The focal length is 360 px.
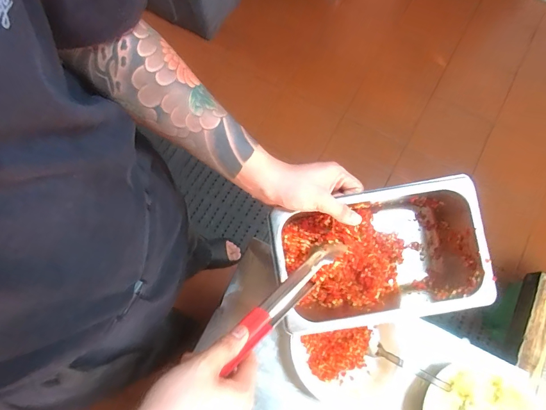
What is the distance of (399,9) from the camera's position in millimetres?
1931

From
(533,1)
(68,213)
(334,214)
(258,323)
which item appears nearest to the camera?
(68,213)

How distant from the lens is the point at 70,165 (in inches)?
11.01

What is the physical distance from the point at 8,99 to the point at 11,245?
0.322 feet

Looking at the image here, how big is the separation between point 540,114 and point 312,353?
5.598ft

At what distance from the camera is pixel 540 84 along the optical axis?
167.2 centimetres

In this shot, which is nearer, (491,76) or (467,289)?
(467,289)

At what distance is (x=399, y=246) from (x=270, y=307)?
24.3 centimetres

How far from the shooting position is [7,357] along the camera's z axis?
0.26 meters

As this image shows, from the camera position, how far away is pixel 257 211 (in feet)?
5.02

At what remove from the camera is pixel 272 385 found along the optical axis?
56.4cm

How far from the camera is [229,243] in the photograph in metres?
1.44

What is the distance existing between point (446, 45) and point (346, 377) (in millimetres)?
1768

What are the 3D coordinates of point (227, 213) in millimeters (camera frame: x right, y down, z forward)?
(-193, 34, 1521)

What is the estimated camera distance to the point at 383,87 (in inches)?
75.09

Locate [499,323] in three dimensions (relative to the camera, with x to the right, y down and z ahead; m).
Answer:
(0.785, 0.410, 1.231)

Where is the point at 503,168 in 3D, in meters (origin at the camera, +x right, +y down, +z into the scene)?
(1.038, -0.166, 1.602)

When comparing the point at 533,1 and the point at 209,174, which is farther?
the point at 533,1

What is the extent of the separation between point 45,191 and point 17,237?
38mm

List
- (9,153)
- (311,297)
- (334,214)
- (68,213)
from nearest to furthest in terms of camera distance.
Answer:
1. (9,153)
2. (68,213)
3. (334,214)
4. (311,297)

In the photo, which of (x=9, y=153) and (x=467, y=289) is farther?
(x=467, y=289)

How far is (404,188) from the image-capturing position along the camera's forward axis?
450 millimetres

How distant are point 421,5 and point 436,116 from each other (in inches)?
28.05
